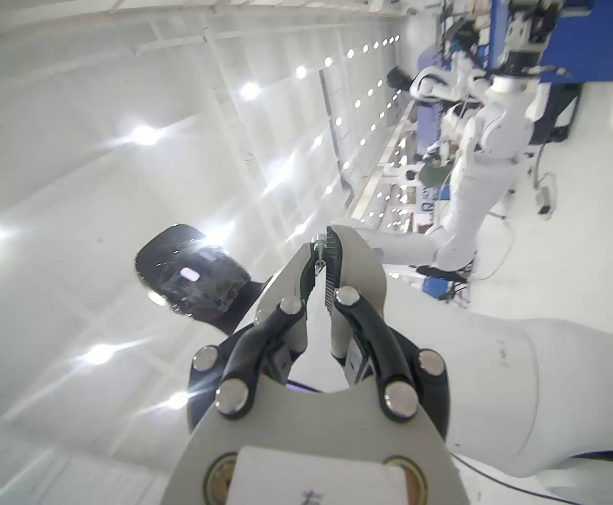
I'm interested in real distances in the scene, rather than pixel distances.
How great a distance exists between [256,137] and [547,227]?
3.76 metres

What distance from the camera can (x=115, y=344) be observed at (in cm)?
257.5

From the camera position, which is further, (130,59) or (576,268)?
(130,59)

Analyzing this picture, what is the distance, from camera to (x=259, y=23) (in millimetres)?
3312

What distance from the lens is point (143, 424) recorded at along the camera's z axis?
287.2cm

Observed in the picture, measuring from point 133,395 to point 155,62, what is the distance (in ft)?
13.78

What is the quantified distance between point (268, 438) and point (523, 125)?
1.806 ft

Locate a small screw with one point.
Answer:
(320,250)

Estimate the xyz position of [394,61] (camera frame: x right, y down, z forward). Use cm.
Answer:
(212.6, -494.8, 627.3)

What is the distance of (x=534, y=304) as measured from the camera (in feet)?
6.14

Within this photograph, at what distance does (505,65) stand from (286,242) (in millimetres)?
4308

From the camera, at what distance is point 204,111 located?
3.00 metres

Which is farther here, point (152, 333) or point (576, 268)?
point (152, 333)

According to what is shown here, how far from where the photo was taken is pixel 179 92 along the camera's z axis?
8.946ft

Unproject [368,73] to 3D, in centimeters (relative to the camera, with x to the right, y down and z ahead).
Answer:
(126.9, -419.2, 571.1)

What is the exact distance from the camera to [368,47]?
18.114ft

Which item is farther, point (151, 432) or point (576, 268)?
point (151, 432)

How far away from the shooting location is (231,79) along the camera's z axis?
317.4 centimetres
